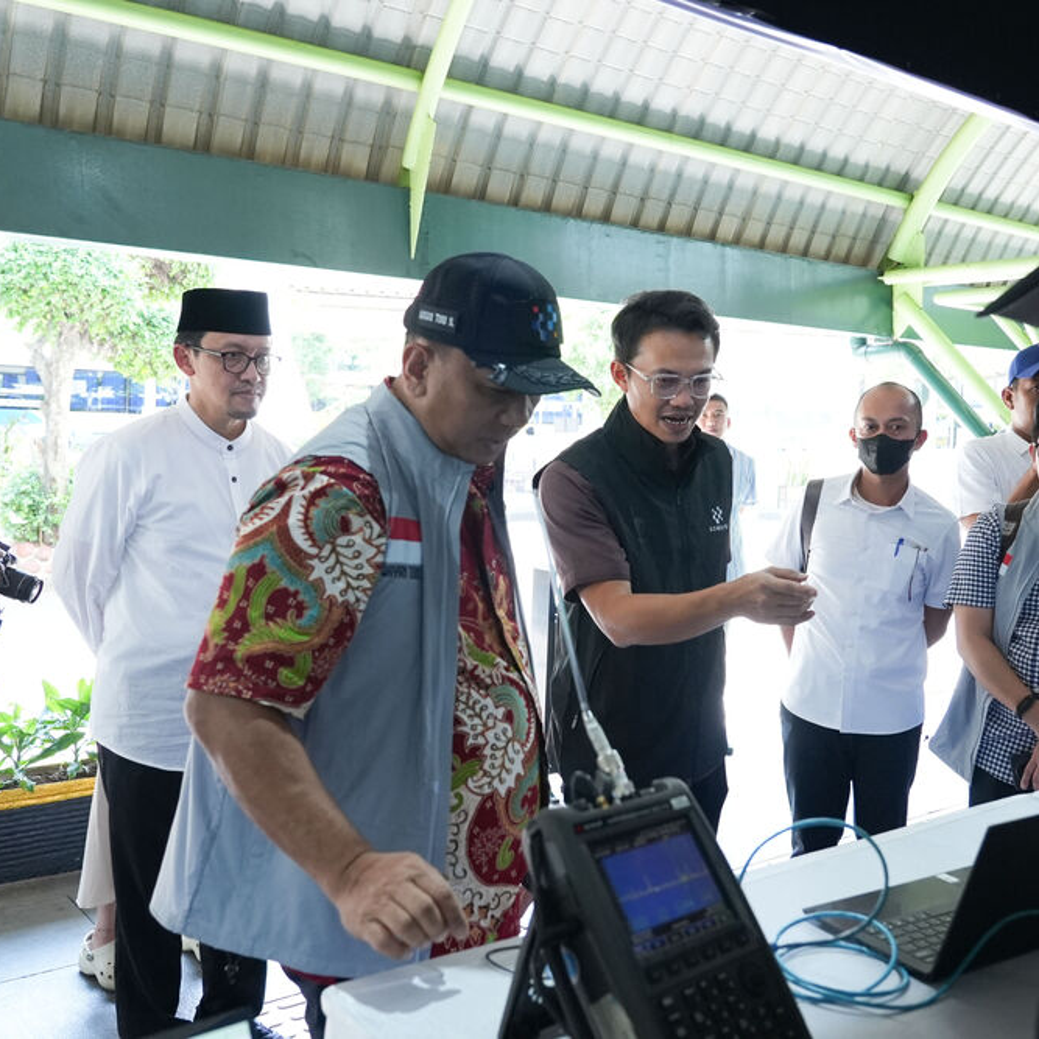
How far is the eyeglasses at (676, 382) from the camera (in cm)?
207.0
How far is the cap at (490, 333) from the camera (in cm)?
144.0
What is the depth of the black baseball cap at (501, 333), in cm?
144.0
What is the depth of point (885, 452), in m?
2.75
